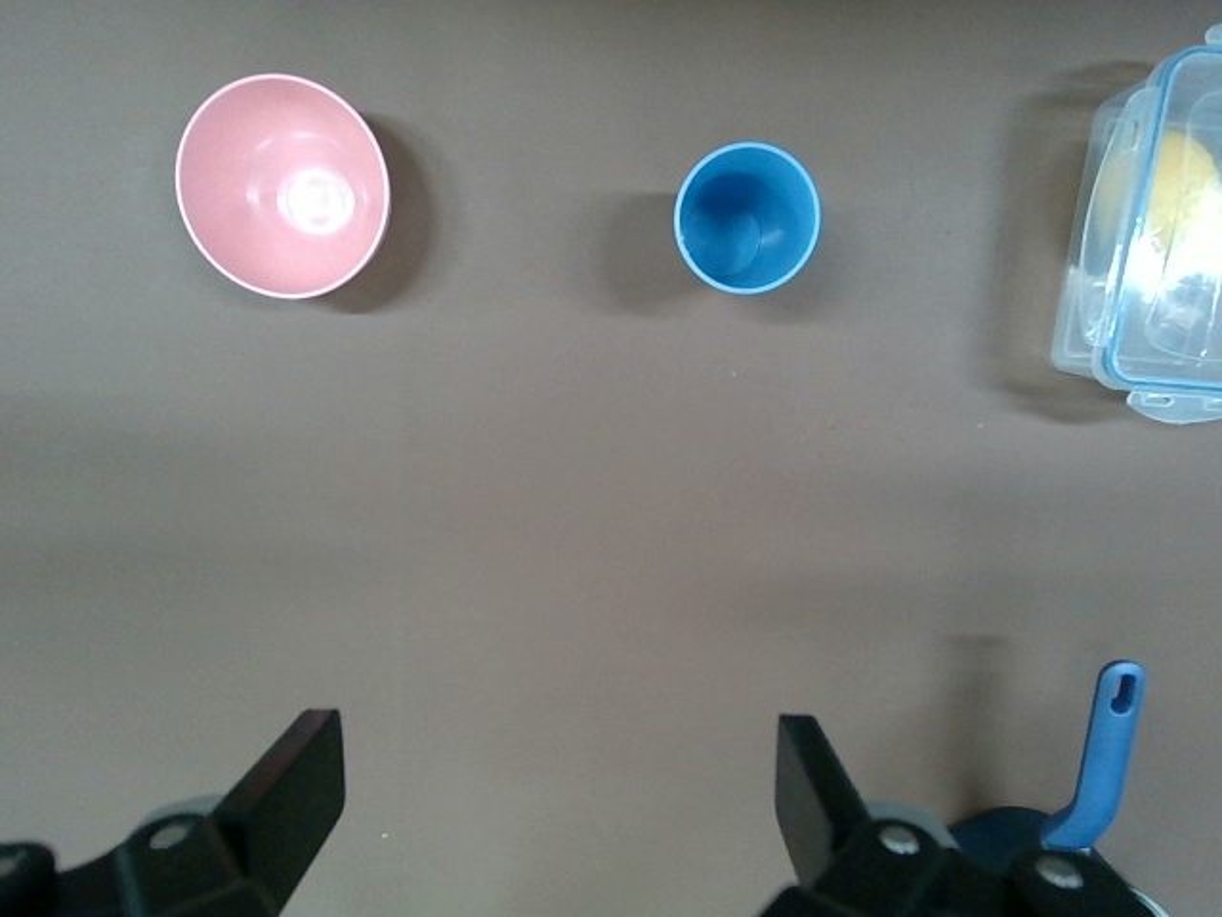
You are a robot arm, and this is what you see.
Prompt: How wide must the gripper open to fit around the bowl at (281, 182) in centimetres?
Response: I'd put it at 13.3 cm.

